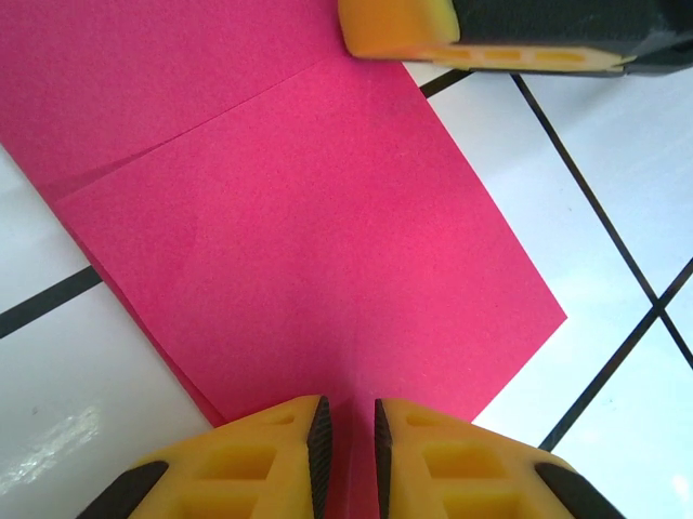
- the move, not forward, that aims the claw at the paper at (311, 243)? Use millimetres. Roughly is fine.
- 9 millimeters left, then 31 millimeters up
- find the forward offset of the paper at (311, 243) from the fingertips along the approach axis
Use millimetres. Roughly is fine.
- 25 millimeters
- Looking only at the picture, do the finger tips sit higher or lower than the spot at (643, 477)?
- higher
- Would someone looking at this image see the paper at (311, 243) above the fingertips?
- yes
